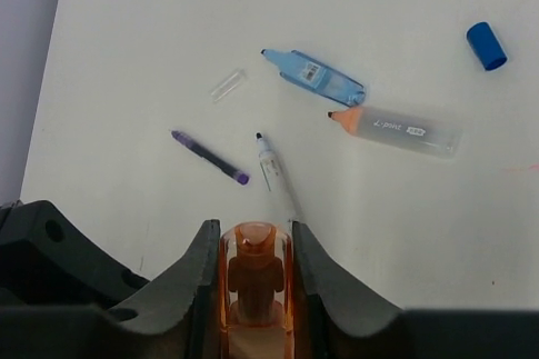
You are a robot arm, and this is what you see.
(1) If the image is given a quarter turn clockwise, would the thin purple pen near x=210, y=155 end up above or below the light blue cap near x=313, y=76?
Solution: above
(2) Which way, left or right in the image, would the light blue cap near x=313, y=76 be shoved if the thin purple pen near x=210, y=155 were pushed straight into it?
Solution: right
